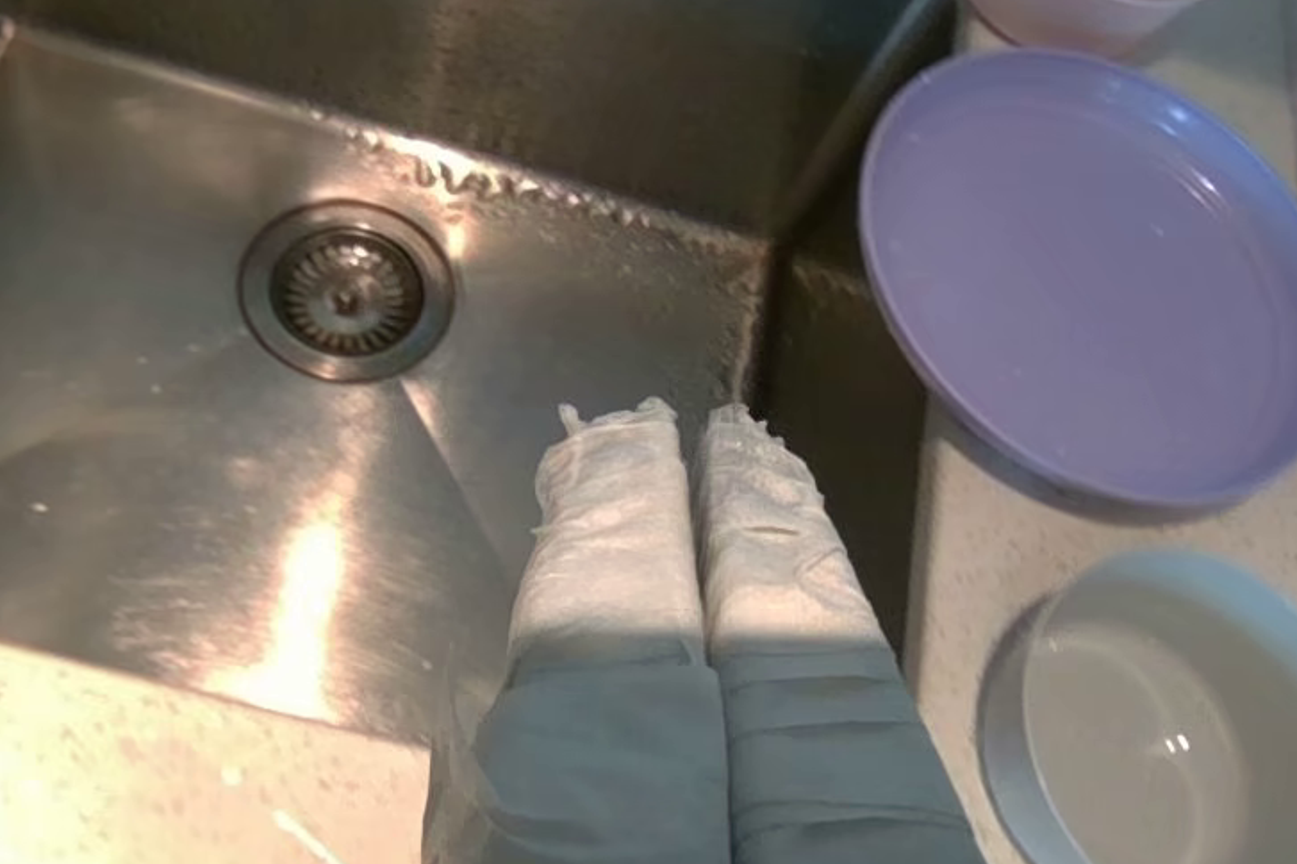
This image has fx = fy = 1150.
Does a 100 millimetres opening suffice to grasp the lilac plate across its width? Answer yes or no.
no
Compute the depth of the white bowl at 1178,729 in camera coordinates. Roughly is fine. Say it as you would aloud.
three hundred ninety-three millimetres
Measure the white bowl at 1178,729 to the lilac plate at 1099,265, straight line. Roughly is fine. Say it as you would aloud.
one hundred seventy-nine millimetres
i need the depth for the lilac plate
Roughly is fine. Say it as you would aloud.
four hundred forty-six millimetres
